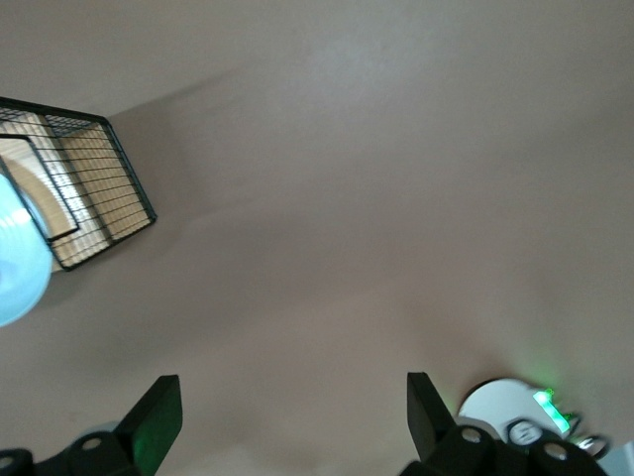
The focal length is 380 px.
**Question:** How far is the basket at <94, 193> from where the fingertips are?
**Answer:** Around 15.6 in, I'd say.

